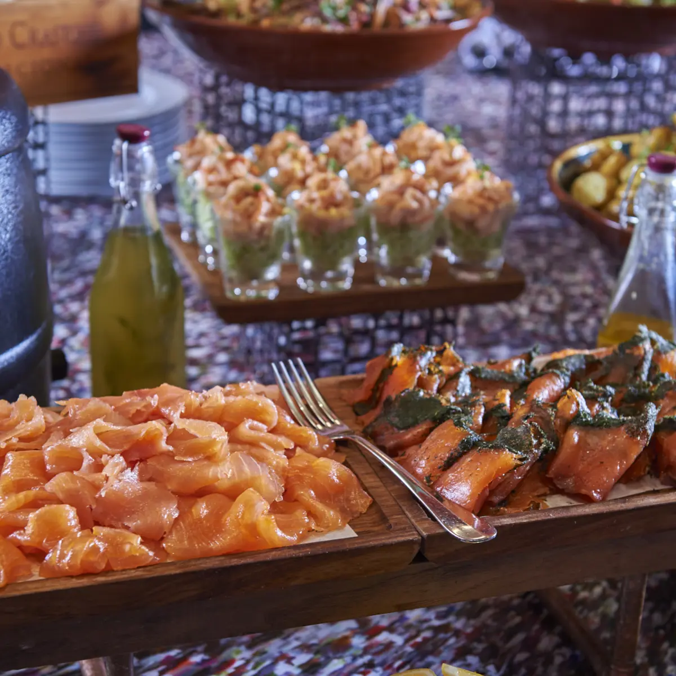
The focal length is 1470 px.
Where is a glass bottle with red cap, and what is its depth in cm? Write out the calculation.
Location: (136, 283)
Endpoints: (134, 124), (136, 388)
Apparent size = sqrt((136 - 134)^2 + (388 - 124)^2) = 264 px
Real size: about 23.6 cm
Distance = focal length * real size / apparent size = 1470 * 23.6 / 264 = 131.4 cm
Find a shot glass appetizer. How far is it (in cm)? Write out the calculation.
Location: (250, 239)
Endpoints: (249, 176), (251, 298)
Apparent size = sqrt((251 - 249)^2 + (298 - 176)^2) = 122 px
Real size: about 11.6 cm
Distance = focal length * real size / apparent size = 1470 * 11.6 / 122 = 139.8 cm
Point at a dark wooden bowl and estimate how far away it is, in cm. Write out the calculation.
Location: (578, 209)
Endpoints: (572, 146), (614, 250)
Apparent size = sqrt((614 - 572)^2 + (250 - 146)^2) = 112 px
Real size: about 11.8 cm
Distance = focal length * real size / apparent size = 1470 * 11.8 / 112 = 154.9 cm
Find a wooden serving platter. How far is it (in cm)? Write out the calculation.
Location: (344, 299)
Endpoints: (192, 278), (517, 294)
Apparent size = sqrt((517 - 192)^2 + (294 - 278)^2) = 325 px
Real size: about 31.8 cm
Distance = focal length * real size / apparent size = 1470 * 31.8 / 325 = 143.8 cm
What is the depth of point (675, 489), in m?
1.03
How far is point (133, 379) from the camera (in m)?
1.32
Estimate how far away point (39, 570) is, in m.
0.93
